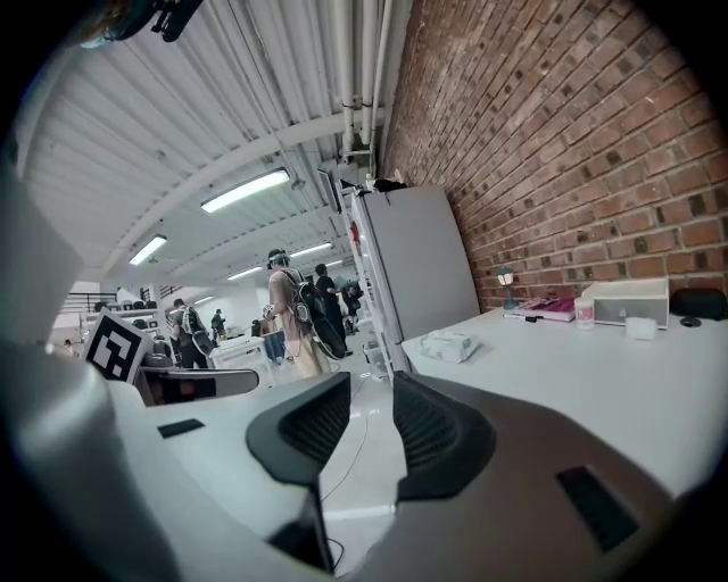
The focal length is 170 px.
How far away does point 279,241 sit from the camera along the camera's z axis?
139.91 inches

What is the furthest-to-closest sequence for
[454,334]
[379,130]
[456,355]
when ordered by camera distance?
[379,130]
[454,334]
[456,355]

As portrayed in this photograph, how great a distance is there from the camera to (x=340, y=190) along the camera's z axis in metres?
1.429

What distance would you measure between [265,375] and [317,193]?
3039mm

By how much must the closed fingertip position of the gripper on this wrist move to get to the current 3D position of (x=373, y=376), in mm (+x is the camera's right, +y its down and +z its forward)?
(78, 1000, 1835)

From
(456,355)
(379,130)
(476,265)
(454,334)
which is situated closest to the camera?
(456,355)

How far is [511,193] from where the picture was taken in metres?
0.543

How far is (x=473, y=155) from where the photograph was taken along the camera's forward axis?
646mm

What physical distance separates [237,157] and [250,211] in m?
1.593

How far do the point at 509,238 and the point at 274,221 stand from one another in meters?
3.891

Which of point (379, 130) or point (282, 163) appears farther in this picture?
point (282, 163)

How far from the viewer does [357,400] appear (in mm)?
1552

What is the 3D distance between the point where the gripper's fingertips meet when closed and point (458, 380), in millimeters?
343

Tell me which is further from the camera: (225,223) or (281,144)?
(225,223)

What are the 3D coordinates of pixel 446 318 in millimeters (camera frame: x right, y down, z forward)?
(433, 160, 890)

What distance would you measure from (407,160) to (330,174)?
4.056ft

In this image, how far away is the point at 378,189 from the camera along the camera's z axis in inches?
36.22

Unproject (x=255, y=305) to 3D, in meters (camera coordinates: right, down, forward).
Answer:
(-2.536, 0.347, 3.462)

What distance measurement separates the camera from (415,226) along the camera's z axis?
0.892 metres

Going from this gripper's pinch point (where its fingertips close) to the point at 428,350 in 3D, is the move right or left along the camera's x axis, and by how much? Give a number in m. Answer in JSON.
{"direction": "right", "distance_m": 0.186}

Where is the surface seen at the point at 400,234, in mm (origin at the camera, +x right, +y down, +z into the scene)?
(178, -296, 886)

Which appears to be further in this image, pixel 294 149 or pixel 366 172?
pixel 366 172

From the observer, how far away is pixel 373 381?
185.3cm

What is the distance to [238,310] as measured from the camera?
3417 mm

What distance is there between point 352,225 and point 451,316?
2.702 feet

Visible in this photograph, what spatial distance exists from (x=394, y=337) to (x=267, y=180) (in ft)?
7.032

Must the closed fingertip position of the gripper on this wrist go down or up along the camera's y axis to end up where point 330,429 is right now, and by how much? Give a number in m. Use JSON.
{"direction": "down", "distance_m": 0.027}
